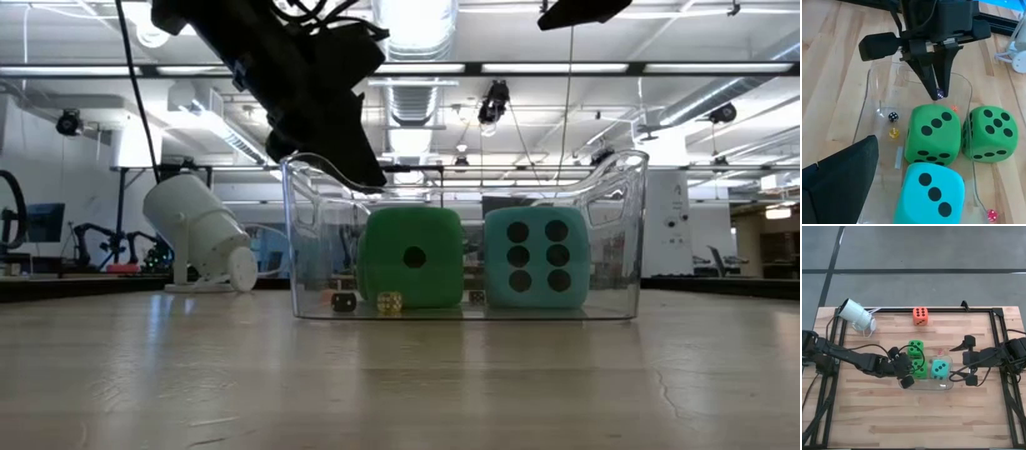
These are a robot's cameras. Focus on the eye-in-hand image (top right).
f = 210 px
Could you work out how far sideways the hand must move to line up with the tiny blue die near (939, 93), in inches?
0.5 inches left.
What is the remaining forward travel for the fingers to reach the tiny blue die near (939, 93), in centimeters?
21.2 centimeters.
